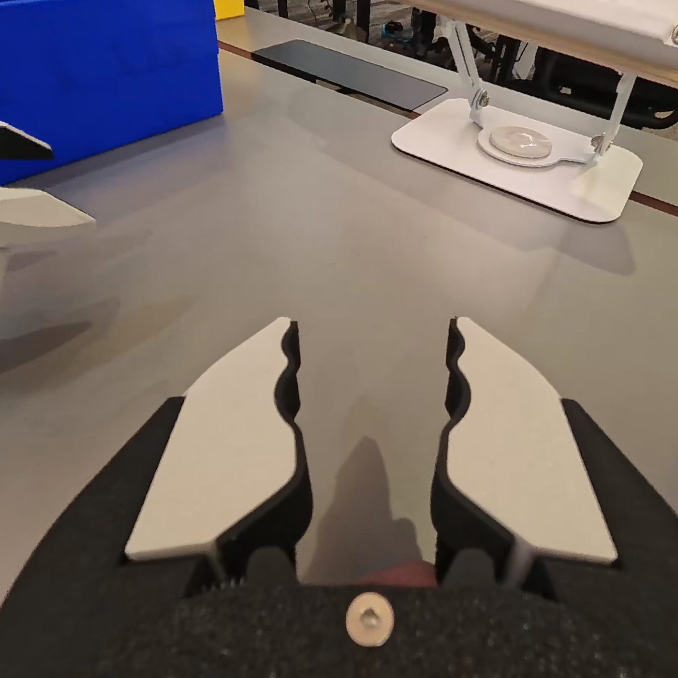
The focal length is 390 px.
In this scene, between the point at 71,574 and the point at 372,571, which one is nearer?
the point at 71,574

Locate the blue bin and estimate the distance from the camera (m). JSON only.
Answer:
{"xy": [76, 56], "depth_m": 0.308}

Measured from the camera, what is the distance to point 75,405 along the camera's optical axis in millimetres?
203

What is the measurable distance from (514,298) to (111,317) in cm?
25.1

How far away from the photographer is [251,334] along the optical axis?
23.3 centimetres

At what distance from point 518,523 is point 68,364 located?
0.232 meters

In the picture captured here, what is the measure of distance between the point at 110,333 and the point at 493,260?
0.252 m

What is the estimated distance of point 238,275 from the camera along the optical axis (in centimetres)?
26.6

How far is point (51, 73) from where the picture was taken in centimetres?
30.3

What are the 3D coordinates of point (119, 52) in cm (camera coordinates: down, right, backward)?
(-21.9, -16.5, -32.5)

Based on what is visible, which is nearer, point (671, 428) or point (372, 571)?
point (372, 571)

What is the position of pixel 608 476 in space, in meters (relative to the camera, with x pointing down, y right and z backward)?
(0.026, 0.050, -0.067)

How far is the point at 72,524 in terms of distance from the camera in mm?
68

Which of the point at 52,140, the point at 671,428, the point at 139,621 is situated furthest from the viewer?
the point at 52,140

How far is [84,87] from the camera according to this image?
322mm

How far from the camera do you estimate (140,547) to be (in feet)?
0.206

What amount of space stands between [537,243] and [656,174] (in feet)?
0.664

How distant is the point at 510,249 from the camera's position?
288mm
